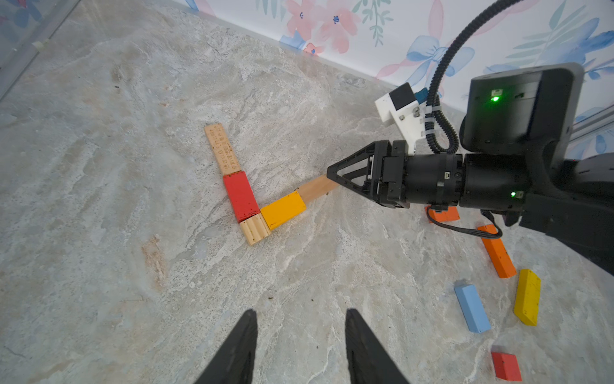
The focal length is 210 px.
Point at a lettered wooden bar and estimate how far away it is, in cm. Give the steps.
Pixel: (222, 148)
Edge pixels: (212, 124), (232, 173)
Size in the image = sqrt((232 - 212)^2 + (173 - 124)^2) = 53 px
Real size ≈ 7.4 cm
Distance from the camera = focal length * real size / size in the image = 210 * 7.4 / 53 = 29.3 cm
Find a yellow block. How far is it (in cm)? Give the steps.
Pixel: (283, 210)
Edge pixels: (265, 220), (302, 200)
Size in the image = sqrt((302 - 265)^2 + (220 - 200)^2) = 42 px
Real size ≈ 5.8 cm
Distance from the camera = focal length * real size / size in the image = 210 * 5.8 / 42 = 29.0 cm
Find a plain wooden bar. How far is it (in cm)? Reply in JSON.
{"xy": [313, 189], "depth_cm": 31.8}
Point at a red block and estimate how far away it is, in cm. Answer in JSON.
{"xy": [240, 196], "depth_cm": 27.8}
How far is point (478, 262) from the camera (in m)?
0.389
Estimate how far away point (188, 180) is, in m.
0.278
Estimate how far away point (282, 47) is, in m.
0.429
